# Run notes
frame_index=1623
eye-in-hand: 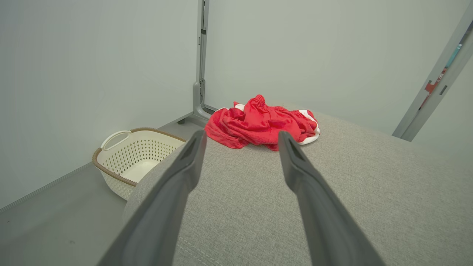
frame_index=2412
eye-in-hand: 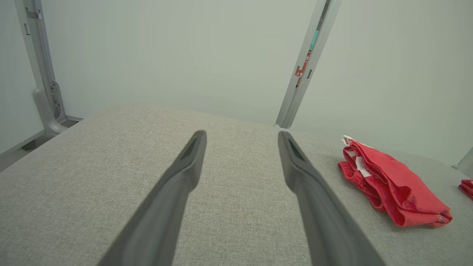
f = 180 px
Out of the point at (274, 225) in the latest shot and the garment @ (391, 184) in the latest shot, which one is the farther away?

the garment @ (391, 184) in the latest shot

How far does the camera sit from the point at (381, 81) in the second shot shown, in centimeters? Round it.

71 cm

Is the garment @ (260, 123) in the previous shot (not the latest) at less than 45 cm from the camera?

yep

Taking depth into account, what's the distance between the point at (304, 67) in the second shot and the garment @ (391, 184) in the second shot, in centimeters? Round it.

55 cm

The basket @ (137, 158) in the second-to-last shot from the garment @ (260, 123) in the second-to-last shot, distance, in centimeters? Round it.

59 cm

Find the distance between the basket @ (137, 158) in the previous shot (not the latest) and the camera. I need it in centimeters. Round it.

71 cm

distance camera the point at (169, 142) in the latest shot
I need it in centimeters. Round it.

33 cm

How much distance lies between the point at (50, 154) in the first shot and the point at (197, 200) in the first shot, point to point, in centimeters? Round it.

53 cm

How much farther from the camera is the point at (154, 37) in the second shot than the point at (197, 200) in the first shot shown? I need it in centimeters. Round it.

41 cm

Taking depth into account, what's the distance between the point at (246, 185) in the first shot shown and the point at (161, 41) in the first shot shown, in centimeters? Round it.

66 cm

